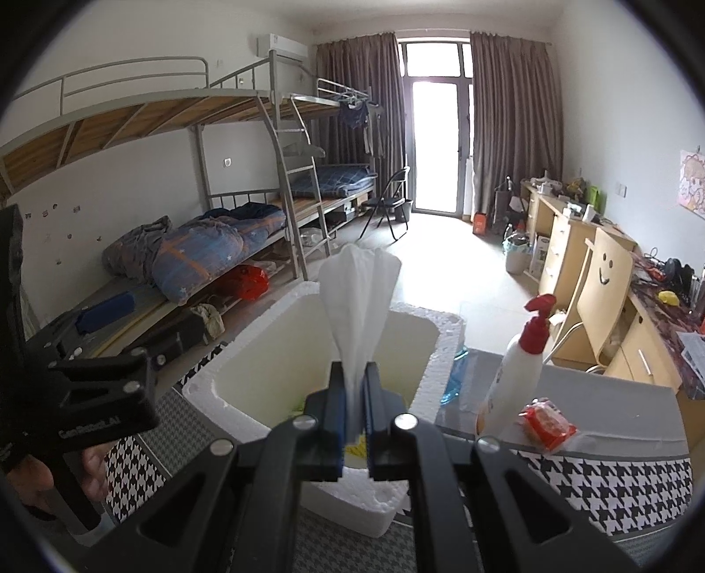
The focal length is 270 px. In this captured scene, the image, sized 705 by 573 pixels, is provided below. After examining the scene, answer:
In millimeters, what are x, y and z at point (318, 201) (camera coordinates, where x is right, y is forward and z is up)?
(-270, 2004, 773)

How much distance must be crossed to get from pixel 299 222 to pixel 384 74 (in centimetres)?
254.9

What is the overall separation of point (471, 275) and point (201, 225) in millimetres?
2054

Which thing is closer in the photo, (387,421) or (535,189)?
(387,421)

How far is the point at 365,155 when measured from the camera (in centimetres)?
335.4

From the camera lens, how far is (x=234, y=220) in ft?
5.700

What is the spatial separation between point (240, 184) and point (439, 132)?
2603 millimetres

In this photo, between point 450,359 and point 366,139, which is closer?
point 450,359

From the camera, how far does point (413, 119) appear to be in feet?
9.801

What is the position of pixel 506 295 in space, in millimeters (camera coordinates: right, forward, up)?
(1215, 1895, 40)

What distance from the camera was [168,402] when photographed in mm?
334

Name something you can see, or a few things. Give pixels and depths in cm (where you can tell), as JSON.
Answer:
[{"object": "white soft cloth", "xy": [359, 300], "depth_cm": 13.2}, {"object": "table", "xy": [617, 397]}, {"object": "red packet", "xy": [547, 423], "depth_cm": 25.0}]

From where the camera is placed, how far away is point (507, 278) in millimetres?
2093

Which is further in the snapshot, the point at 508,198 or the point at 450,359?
the point at 508,198

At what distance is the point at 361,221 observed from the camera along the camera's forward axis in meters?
3.359

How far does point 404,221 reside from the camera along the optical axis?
3188mm

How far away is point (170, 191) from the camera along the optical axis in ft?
5.951

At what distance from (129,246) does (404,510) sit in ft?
6.769
